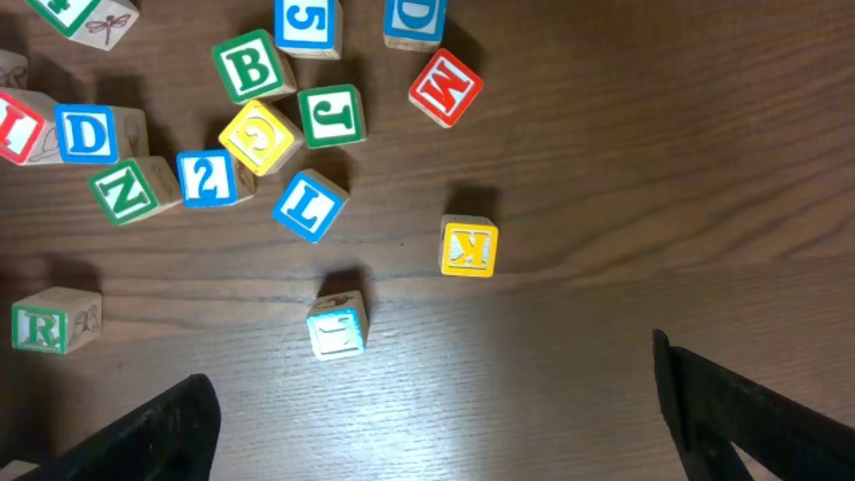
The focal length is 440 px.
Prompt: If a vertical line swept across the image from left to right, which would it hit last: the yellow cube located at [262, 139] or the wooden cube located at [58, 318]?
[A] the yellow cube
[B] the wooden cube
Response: [A]

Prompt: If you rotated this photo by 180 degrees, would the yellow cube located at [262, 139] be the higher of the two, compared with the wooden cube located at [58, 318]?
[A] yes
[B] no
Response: [B]

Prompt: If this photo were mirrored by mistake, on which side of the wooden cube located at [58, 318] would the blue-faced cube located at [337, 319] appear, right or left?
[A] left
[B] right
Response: [A]

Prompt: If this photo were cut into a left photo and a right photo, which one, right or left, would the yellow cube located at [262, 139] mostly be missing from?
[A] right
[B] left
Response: [A]

